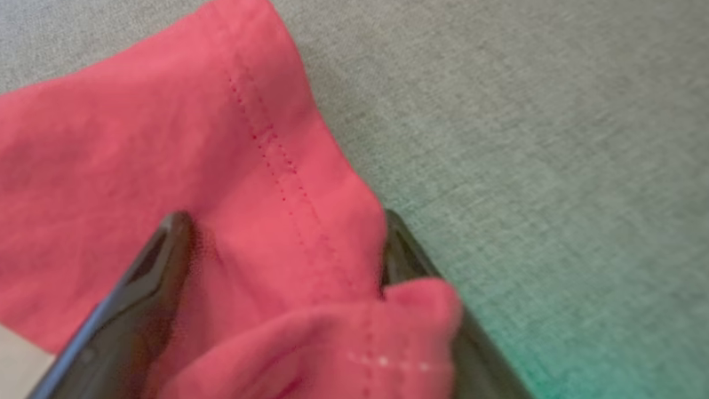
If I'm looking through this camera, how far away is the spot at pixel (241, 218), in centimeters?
~9.7 centimeters
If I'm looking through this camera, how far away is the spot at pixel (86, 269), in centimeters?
~8.9 centimeters
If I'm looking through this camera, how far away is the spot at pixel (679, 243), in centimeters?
~9.9 centimeters
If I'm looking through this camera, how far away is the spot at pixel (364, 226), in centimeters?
~9.3 centimeters
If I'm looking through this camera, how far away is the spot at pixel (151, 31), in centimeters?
~14.0 centimeters
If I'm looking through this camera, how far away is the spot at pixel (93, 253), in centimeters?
~9.0 centimeters
